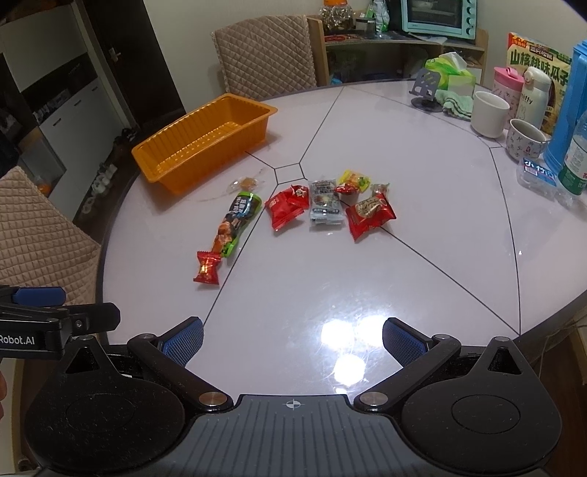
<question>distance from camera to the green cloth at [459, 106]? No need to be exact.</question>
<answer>49 cm</answer>
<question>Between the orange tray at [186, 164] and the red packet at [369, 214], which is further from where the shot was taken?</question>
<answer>the orange tray</answer>
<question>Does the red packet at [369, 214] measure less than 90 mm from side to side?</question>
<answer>yep</answer>
